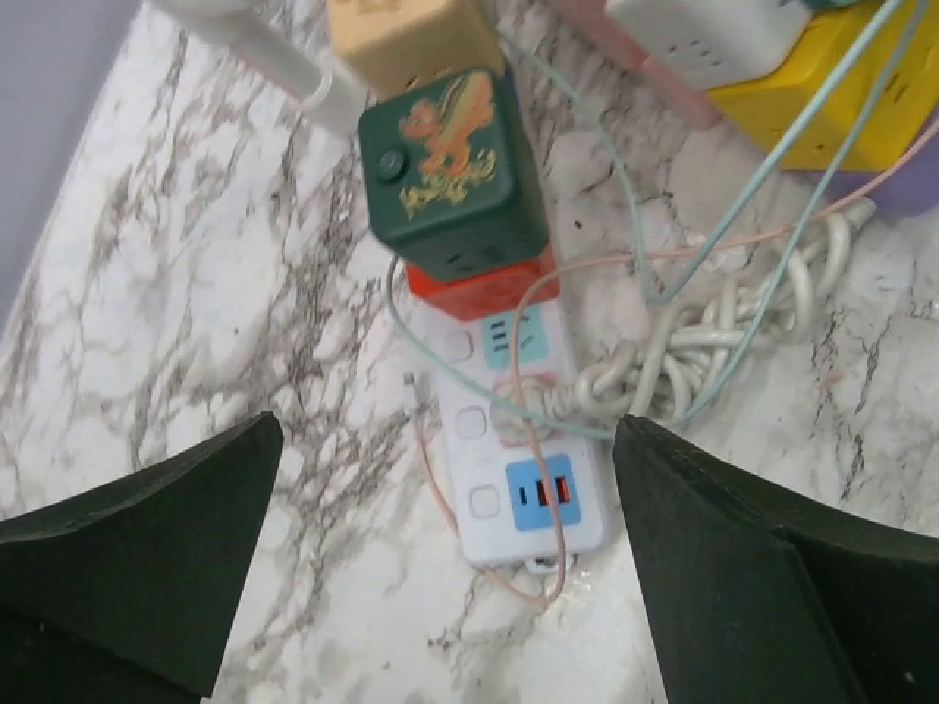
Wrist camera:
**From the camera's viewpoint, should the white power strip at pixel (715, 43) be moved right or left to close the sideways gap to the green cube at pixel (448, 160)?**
left

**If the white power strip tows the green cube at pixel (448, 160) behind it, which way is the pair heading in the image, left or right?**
right

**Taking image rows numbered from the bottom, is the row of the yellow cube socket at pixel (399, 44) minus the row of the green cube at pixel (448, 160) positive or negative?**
positive

